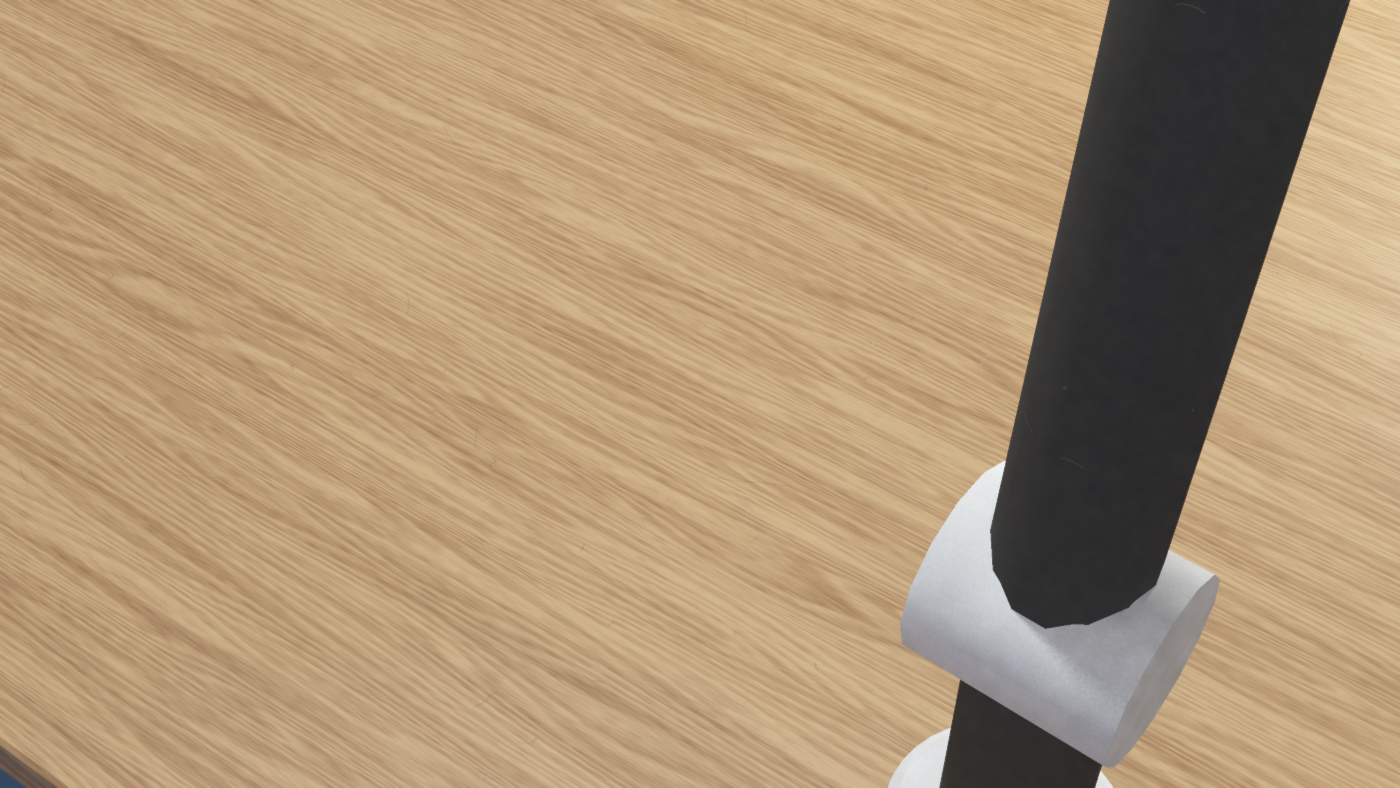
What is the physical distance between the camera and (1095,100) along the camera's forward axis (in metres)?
0.429

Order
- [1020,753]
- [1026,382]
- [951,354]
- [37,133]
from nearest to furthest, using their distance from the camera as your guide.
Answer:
1. [1026,382]
2. [1020,753]
3. [951,354]
4. [37,133]

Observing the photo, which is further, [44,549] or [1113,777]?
[44,549]

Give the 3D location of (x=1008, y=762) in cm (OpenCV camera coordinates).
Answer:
(9.6, 11.5, 58.2)

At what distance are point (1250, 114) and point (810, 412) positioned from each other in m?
0.436

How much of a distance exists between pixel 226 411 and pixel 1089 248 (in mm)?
487

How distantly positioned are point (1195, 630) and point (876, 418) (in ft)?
0.924

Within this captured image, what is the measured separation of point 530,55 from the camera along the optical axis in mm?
1005

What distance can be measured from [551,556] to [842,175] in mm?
278

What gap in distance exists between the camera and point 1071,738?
541 millimetres

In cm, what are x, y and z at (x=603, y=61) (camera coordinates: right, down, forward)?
(-5.2, -17.8, 100.2)

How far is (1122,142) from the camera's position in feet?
1.380

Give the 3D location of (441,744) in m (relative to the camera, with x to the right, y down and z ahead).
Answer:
(-0.098, 0.133, 0.709)

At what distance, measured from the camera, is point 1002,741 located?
57.5 cm

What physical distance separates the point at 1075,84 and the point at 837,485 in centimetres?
31.4

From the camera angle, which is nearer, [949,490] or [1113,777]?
[1113,777]

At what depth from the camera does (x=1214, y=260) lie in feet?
1.420

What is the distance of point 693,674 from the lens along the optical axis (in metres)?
0.732

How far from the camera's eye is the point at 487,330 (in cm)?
86.1

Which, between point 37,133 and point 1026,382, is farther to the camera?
point 37,133

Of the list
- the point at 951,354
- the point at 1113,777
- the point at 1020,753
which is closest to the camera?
the point at 1020,753

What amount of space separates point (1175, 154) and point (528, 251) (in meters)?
0.521

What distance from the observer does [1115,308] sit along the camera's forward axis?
0.448 metres
